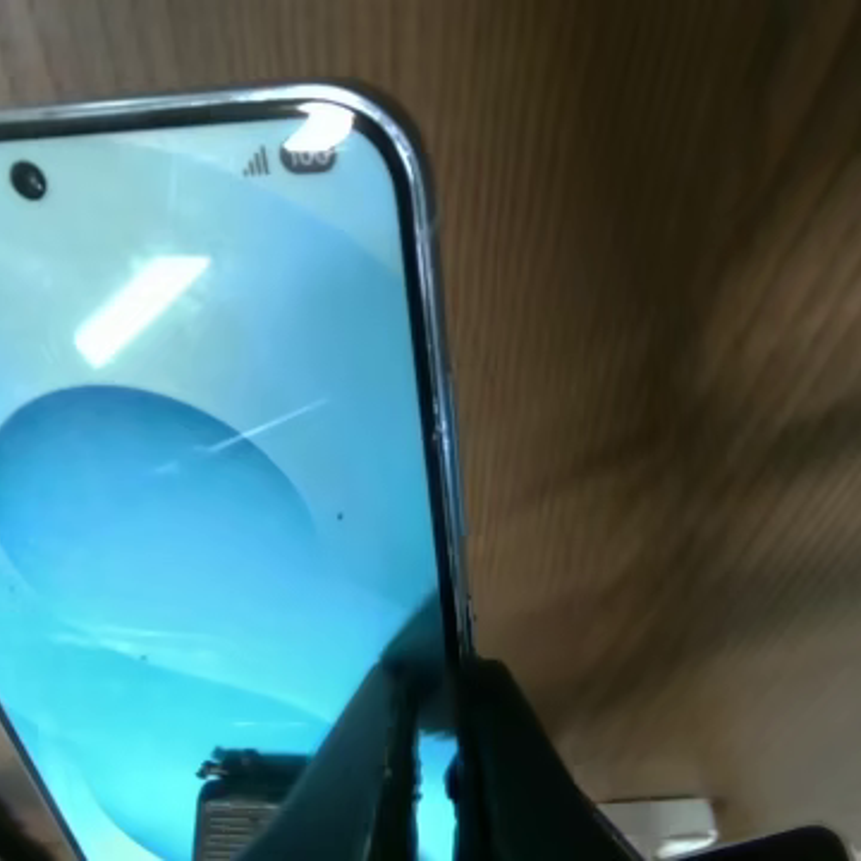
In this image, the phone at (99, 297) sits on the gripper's left.
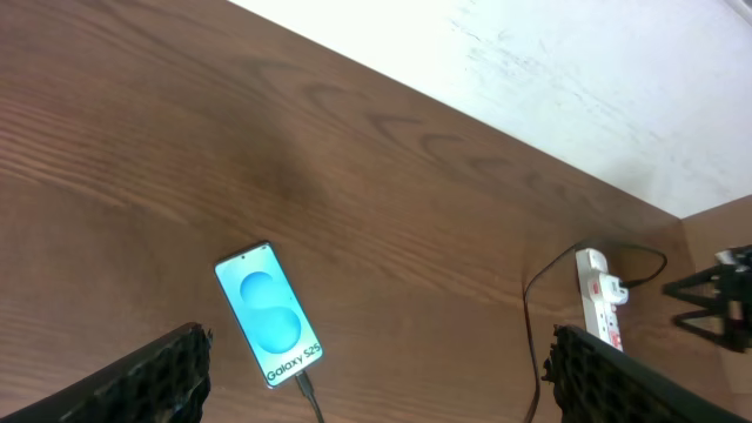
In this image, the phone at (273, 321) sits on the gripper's left.
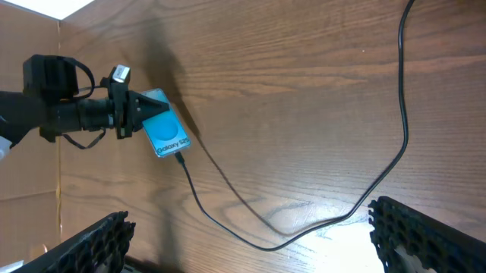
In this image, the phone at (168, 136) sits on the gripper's left.
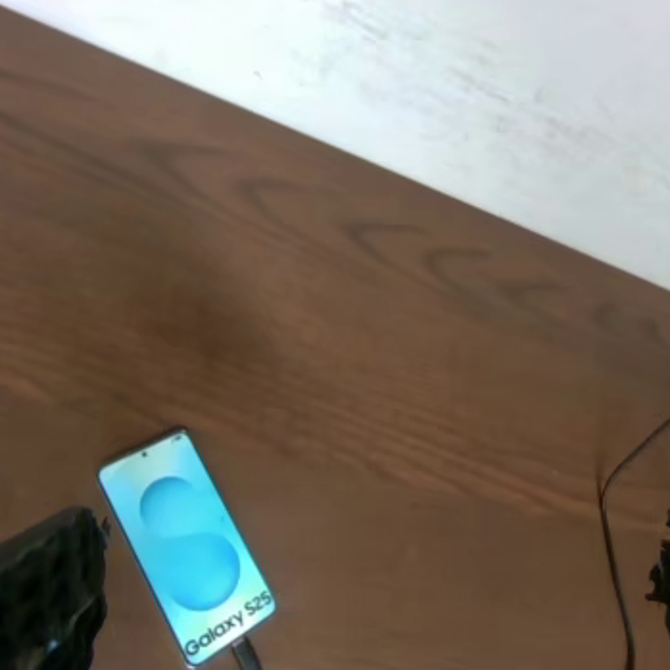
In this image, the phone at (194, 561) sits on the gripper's left.
